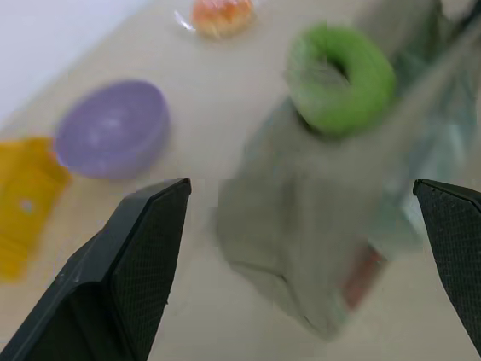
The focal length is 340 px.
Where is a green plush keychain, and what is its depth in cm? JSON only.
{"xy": [338, 106], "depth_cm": 16.7}
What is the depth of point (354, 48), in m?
0.18
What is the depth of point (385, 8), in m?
0.23
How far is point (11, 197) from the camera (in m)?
0.35
